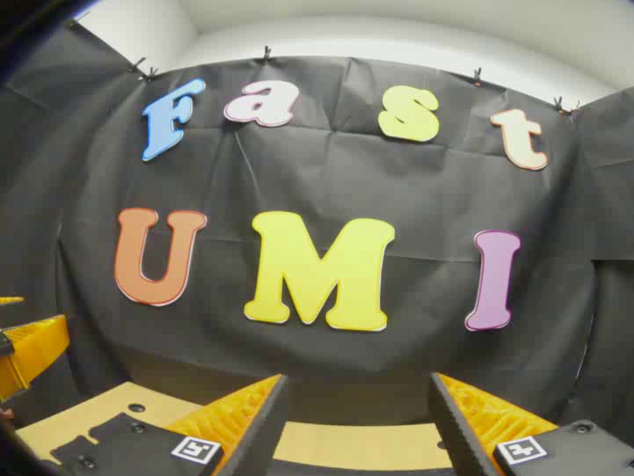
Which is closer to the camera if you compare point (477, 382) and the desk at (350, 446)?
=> desk at (350, 446)
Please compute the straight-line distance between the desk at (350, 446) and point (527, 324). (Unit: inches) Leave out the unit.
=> 25.9
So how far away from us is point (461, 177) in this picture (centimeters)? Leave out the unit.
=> 75.3
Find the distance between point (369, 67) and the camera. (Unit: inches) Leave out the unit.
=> 33.6
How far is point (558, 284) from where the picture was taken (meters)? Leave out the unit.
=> 0.644
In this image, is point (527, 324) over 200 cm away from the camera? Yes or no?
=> no
